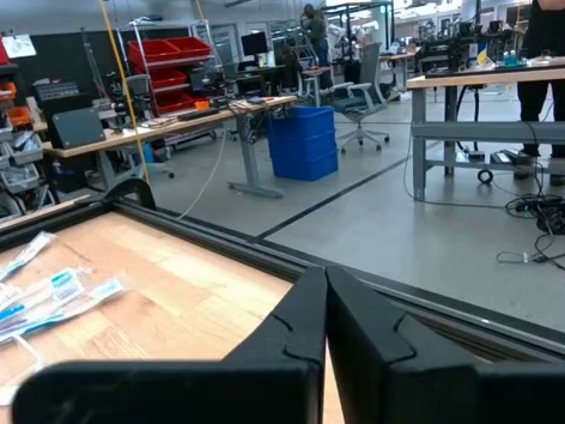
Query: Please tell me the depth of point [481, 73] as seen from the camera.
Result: About 1.65 metres.
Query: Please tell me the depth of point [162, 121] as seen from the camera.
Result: About 2.39 metres.
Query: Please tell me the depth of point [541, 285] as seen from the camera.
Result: About 1.63 metres.
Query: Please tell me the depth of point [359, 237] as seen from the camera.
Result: About 2.22 metres.
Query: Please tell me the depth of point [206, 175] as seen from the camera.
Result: About 3.70 metres.
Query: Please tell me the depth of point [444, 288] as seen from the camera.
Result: About 1.70 metres.
